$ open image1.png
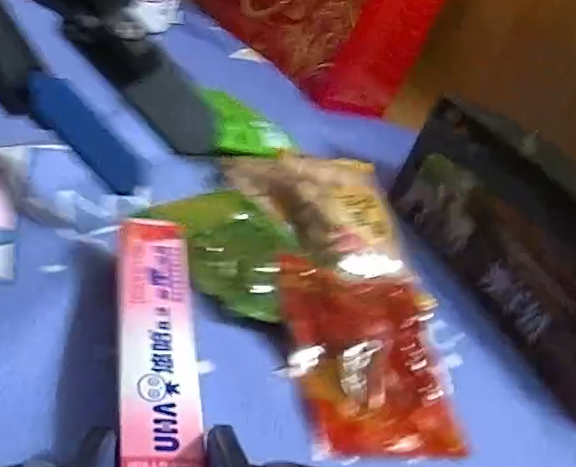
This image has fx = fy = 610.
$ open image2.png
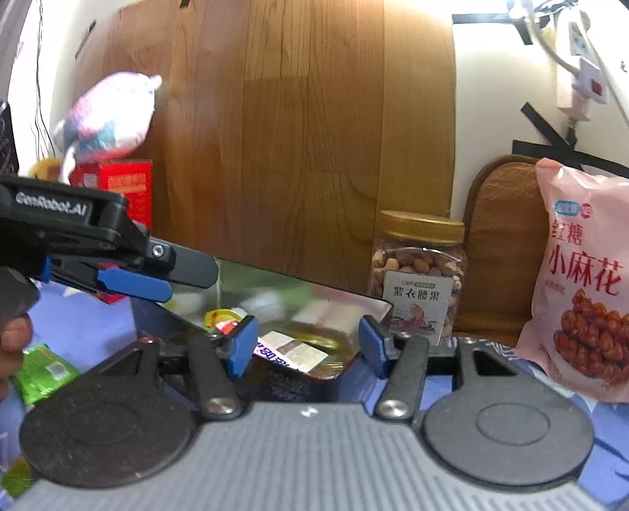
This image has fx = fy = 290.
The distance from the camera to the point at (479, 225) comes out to 30 cm.
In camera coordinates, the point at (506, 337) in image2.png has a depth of 30 cm.
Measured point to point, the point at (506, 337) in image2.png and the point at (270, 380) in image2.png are 32 cm apart.
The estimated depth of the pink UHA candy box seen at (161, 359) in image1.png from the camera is 15 cm.
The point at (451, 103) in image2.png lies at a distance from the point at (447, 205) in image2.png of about 12 cm.
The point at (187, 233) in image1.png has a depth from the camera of 26 cm.
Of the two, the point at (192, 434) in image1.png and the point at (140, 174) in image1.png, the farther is the point at (140, 174) in image1.png.
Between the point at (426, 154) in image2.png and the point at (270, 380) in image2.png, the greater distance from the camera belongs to the point at (426, 154) in image2.png.
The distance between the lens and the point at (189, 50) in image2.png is 35 cm.
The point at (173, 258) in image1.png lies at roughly 20 cm from the camera.
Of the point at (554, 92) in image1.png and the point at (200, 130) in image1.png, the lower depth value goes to the point at (200, 130) in image1.png.
